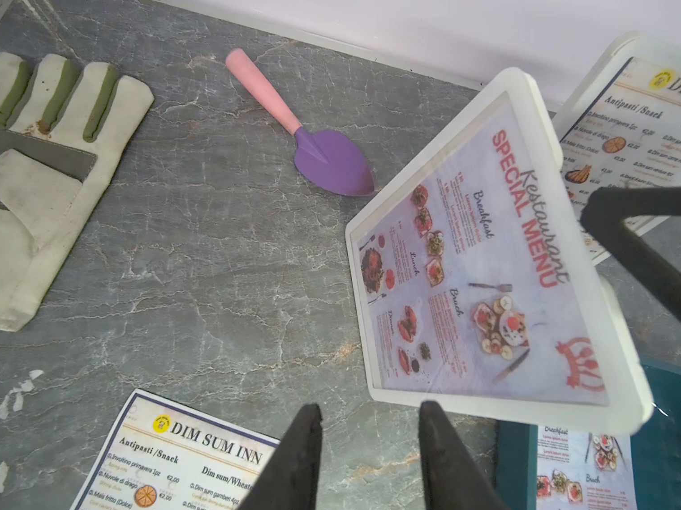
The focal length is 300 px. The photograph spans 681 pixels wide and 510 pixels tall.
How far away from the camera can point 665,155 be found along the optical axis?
225 millimetres

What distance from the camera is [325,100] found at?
15.22 inches

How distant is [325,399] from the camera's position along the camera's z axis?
0.954 feet

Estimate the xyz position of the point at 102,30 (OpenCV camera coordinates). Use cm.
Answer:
(-27.4, -24.5, 37.0)

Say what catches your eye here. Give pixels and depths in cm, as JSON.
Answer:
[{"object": "white DIM SUM INN sheet", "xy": [675, 125], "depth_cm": 20.6}]

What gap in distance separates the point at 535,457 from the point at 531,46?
479 mm

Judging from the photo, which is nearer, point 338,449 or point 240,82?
point 338,449

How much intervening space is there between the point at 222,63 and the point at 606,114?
40.2cm

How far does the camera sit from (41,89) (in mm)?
331

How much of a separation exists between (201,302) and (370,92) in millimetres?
318

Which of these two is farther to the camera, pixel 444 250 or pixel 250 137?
pixel 250 137

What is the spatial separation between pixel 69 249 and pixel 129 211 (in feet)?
0.184

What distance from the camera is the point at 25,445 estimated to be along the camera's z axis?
10.11 inches

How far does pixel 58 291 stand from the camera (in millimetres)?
289

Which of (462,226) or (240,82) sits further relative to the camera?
(240,82)

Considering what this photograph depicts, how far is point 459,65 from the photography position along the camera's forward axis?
442 millimetres

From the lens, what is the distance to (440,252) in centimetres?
20.4

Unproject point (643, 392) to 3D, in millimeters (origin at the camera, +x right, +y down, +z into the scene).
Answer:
(119, 50, 110)
